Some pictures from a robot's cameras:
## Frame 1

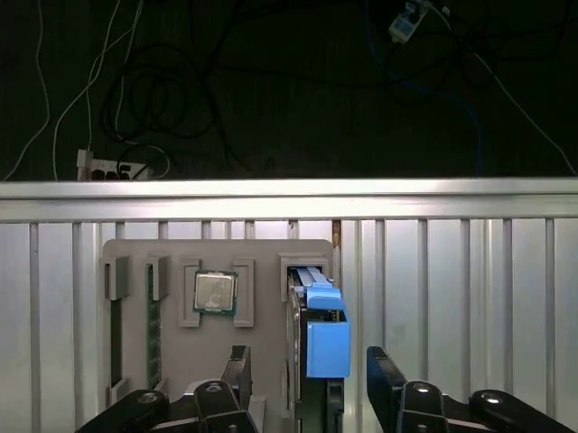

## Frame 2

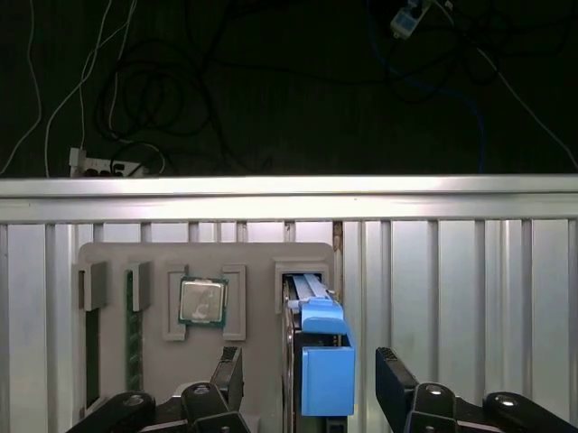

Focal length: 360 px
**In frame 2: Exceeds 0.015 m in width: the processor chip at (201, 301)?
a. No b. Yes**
b.

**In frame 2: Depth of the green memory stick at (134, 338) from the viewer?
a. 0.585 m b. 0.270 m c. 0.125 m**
b.

